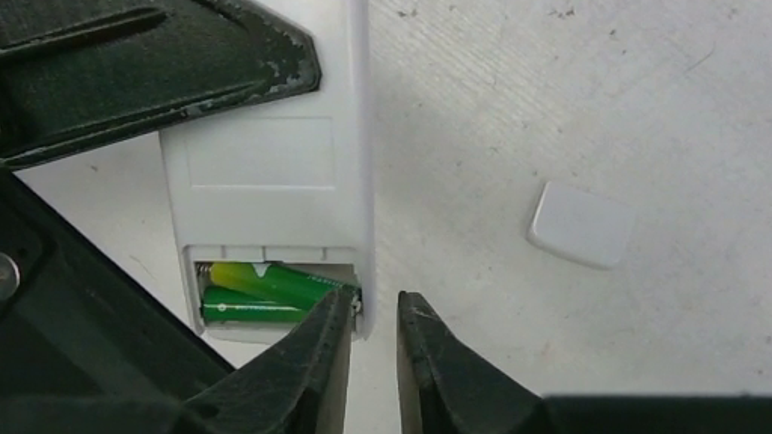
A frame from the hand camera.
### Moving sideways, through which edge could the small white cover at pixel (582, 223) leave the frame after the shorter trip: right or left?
right

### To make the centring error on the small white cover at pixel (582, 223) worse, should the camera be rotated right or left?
left

